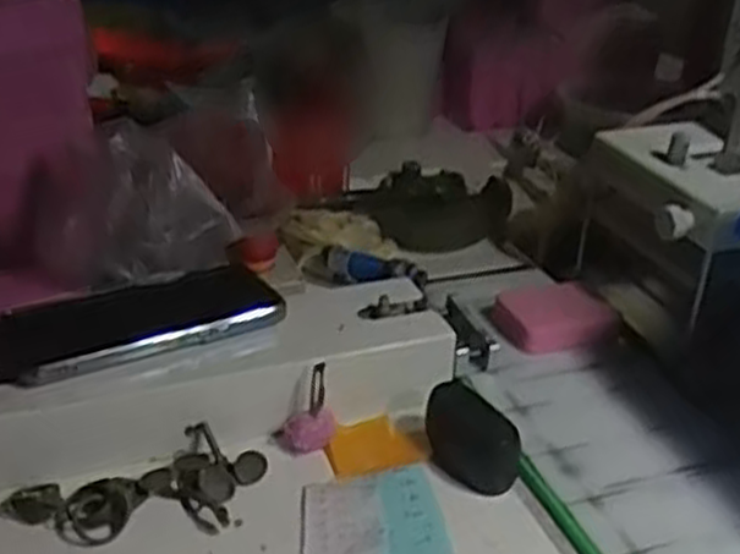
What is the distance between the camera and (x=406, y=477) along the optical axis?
0.495 metres

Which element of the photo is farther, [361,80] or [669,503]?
[361,80]

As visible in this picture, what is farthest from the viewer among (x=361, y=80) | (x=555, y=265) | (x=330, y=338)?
(x=361, y=80)

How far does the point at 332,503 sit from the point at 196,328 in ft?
0.386

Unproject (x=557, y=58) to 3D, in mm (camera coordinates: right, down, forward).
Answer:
(181, -212, 936)

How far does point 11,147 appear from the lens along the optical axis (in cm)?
60.7

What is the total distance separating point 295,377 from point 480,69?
1.573 feet

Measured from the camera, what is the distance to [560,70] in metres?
0.934

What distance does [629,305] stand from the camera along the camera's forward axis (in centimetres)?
70.0

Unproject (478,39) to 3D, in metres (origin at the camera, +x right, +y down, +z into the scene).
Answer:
(0.102, -0.222, 0.907)

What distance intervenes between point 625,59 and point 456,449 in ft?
1.976

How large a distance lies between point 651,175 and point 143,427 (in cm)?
35.7

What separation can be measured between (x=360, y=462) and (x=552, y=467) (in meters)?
0.099

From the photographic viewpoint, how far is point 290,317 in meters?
0.547

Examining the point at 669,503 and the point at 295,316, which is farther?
the point at 295,316

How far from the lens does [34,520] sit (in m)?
0.467

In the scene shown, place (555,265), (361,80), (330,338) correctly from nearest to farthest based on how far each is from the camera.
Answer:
(330,338)
(555,265)
(361,80)

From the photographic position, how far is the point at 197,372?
0.511 meters

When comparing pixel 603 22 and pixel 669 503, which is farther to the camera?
pixel 603 22

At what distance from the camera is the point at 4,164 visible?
2.082 ft

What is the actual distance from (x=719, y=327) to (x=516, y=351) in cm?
12.0

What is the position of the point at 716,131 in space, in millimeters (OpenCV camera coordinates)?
(222, -93, 620)

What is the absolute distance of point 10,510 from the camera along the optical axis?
1.551 ft
